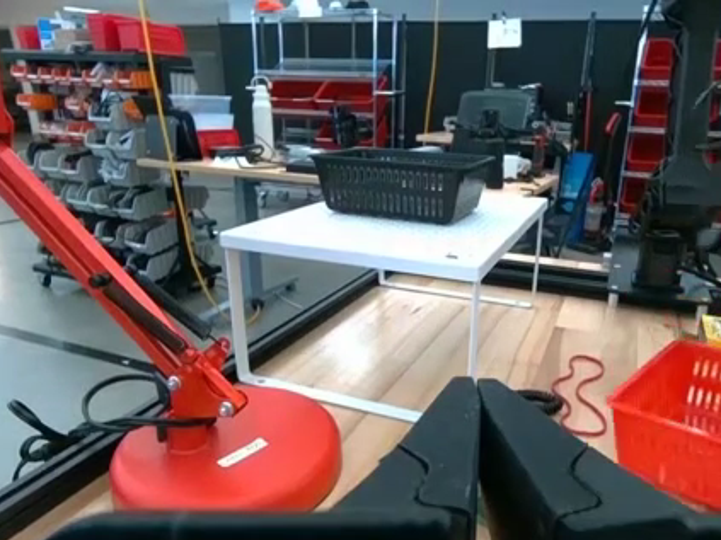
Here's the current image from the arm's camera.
The separation between the fingertips and the basket located at 416,186 measures 15.9 inches.
